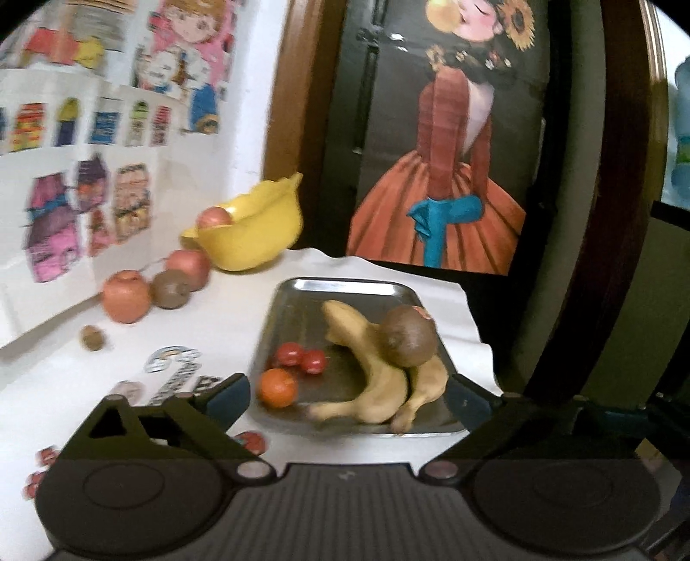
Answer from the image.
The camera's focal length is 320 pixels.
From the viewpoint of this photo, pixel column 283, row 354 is 0.31m away.
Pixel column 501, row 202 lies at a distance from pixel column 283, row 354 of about 0.91m.
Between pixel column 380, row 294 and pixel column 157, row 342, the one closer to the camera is pixel column 157, row 342.
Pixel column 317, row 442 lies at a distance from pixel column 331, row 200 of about 0.74m.
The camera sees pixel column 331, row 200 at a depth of 0.86m.
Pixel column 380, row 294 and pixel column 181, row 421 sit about 0.43m from each other.
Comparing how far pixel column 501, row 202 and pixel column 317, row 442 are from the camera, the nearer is pixel column 317, row 442.
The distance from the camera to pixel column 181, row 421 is 0.08m.
